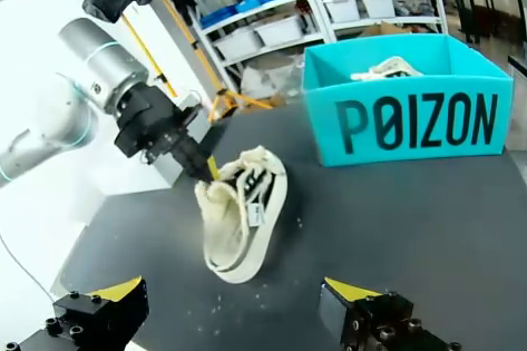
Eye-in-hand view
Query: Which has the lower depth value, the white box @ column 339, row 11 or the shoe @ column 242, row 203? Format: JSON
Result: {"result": "shoe"}
